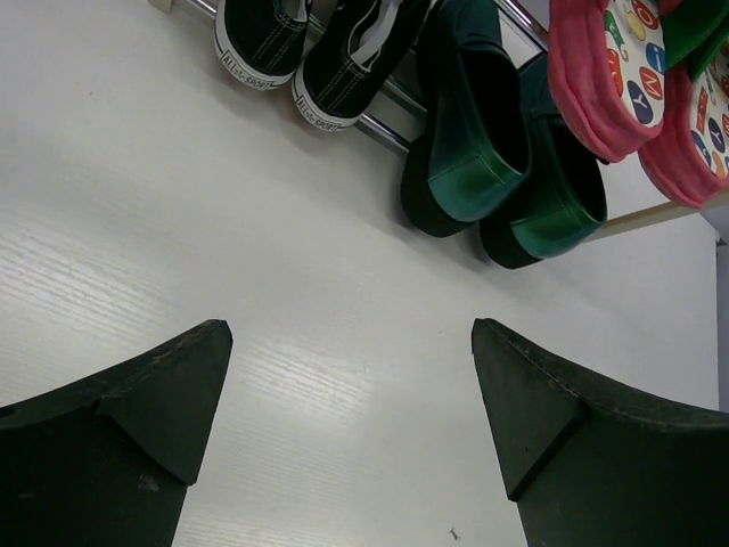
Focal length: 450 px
<question>Does reaching the dark green loafer at column 469, row 160 mean moving the hand left or right?
1. right
2. left</question>
<answer>1</answer>
<question>How far does the sneaker at column 370, row 34 sit to either side of the jaws?</question>
<answer>right by 0.9 centimetres</answer>
<question>Current distance from fingertips to the flip-flop at column 606, row 42?
1. 38.5 centimetres
2. 22.8 centimetres
3. 13.5 centimetres</question>
<answer>2</answer>
<question>fingertips to the sneaker at column 370, row 34, forward component along the gripper's axis only?
1. 17.3 centimetres
2. 27.4 centimetres</question>
<answer>2</answer>
<question>Would a 28 centimetres advance of the TCP along its approach vector fall short of the dark green loafer at column 469, row 160?
1. Yes
2. No</question>
<answer>2</answer>
